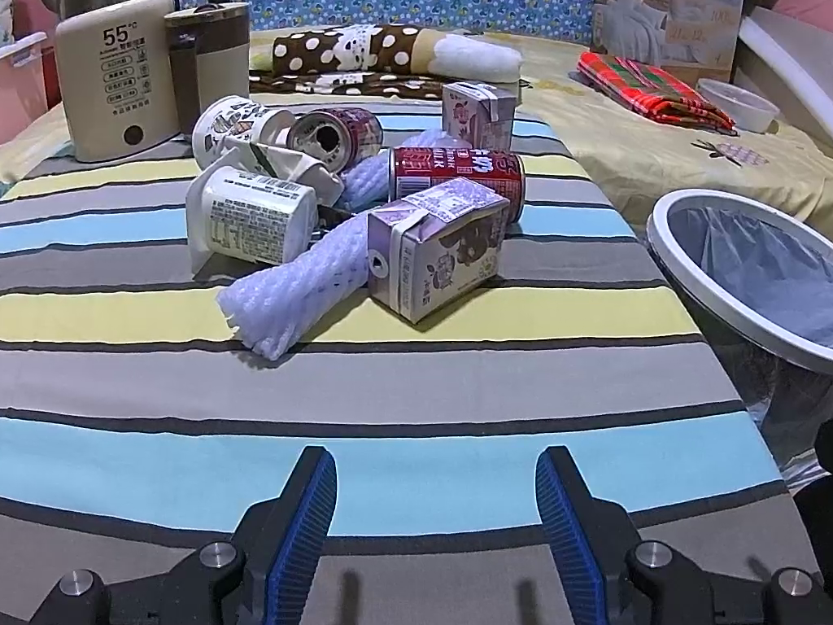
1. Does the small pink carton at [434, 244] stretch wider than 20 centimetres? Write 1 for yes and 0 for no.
0
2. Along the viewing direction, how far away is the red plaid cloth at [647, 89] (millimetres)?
Around 917 millimetres.
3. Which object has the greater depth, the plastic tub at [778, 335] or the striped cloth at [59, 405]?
That's the plastic tub.
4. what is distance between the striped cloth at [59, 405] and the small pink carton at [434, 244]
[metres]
That's roughly 0.201 metres.
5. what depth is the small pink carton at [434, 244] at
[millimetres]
About 231 millimetres from the camera.
